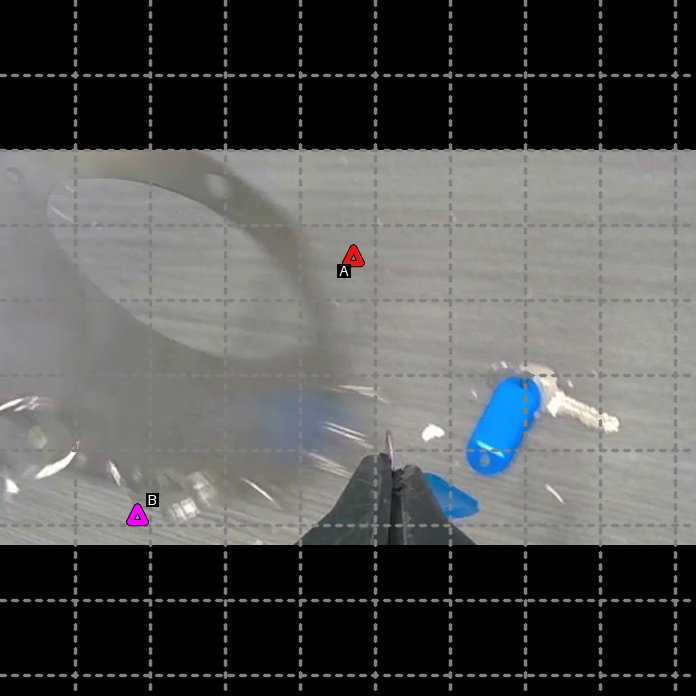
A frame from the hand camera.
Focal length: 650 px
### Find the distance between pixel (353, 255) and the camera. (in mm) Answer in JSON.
{"value_mm": 372}

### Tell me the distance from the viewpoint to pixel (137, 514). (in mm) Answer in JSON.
{"value_mm": 366}

